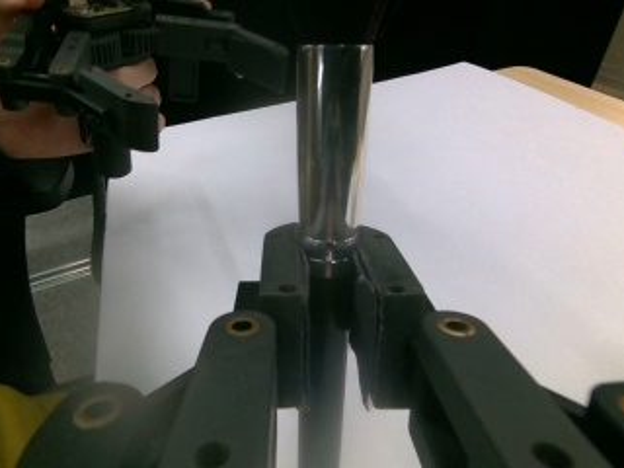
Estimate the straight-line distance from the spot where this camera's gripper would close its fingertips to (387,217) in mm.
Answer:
241

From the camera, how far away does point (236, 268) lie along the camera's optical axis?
312 millimetres

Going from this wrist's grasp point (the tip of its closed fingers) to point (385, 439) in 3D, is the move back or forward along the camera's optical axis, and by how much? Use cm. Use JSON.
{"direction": "forward", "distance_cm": 9.6}

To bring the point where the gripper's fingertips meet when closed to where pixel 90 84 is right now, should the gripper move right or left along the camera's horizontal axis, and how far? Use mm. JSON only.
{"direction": "left", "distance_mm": 92}

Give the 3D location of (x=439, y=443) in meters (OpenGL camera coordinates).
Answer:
(0.018, -0.031, -0.063)

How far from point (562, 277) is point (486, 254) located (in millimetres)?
48

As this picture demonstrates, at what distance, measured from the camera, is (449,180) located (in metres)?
0.381

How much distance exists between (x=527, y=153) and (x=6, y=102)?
407 millimetres

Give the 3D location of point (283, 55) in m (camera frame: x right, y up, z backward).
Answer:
(-0.016, 0.099, -0.232)

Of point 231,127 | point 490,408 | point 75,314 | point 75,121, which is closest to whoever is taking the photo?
point 490,408

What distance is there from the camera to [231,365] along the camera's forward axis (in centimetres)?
6.0

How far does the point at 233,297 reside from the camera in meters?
0.289

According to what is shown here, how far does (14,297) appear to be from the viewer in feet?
1.296

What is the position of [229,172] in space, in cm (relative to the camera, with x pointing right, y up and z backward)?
(-8.4, 6.2, -42.2)

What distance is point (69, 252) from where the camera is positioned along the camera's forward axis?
1.364 meters

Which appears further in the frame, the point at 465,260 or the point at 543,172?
the point at 543,172

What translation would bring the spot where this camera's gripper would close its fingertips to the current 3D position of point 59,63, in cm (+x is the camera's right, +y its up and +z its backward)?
(-11.0, 7.9, -6.0)

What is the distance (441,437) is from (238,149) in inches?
16.83

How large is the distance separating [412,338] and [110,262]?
309mm

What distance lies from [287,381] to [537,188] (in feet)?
1.150

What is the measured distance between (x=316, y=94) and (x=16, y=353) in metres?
0.480

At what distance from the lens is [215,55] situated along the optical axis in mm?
246

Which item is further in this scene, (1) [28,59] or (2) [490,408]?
(1) [28,59]

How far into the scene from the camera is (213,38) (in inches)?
9.43

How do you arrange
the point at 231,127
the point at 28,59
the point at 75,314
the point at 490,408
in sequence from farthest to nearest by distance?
1. the point at 75,314
2. the point at 231,127
3. the point at 28,59
4. the point at 490,408

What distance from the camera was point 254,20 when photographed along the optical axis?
72.6 cm

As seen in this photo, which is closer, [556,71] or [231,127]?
[231,127]
